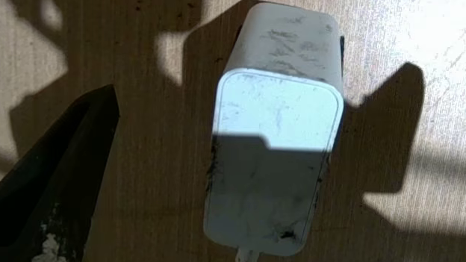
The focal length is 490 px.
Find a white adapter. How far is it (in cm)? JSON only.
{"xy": [280, 102], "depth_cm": 10.3}
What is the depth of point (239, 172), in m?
0.113
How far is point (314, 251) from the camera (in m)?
0.185
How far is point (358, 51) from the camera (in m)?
0.161
